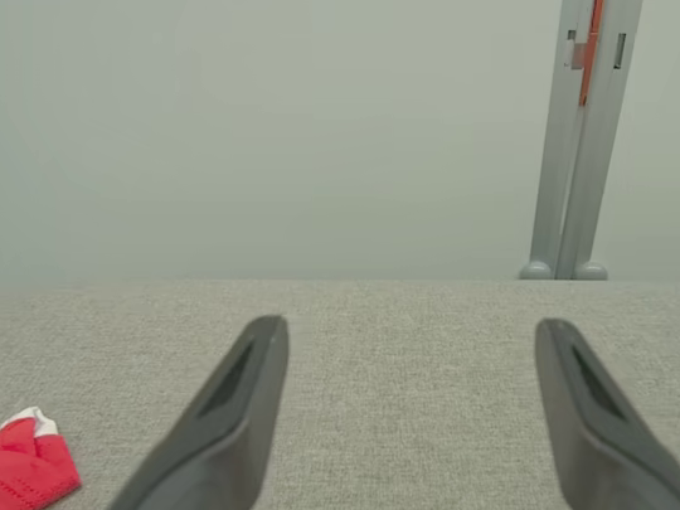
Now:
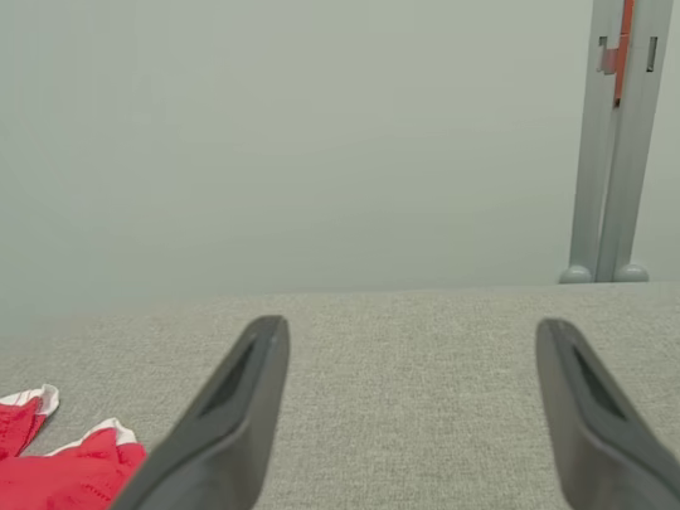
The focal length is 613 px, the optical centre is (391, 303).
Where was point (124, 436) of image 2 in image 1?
[44, 427]
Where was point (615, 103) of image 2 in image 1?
[581, 99]
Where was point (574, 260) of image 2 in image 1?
[535, 255]
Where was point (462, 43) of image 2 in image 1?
[429, 29]
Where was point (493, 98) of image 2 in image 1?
[458, 88]
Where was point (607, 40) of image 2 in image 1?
[576, 35]
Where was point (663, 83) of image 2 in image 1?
[629, 81]
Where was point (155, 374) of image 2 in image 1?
[86, 361]
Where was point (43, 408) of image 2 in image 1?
out of view
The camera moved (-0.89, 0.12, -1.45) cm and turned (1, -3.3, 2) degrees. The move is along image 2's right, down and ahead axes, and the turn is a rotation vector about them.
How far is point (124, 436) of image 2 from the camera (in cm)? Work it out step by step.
Match in image 1: (44, 427)
Lens distortion: small
Corrected for the turn = (44, 427) rotated by (-1, 3.3, -2) degrees = (93, 445)
Parallax in x = 93 - 124 = -31 px
Pixels from centre = 93 - 391 = -298 px
Depth = (focal length * move right - pixels from centre * move ahead) / parallax = (613 * (-0.89) - (-298) * (-1.45)) / (-31) = (-545.57 - 432.1) / (-31) = -977.67 / (-31) = 31.5 cm
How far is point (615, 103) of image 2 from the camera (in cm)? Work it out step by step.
Match in image 1: (581, 99)
Lens distortion: small
Corrected for the turn = (581, 99) rotated by (-1, 3.3, -2) degrees = (612, 100)
Parallax in x = 612 - 615 = -3 px, too small to triangulate
Depth by eye ~ 66.1 cm
